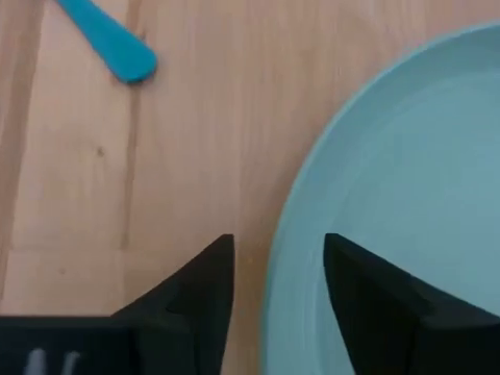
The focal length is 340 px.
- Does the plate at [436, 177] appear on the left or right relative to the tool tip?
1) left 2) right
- 2)
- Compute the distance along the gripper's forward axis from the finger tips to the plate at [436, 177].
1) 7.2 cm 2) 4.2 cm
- 2)
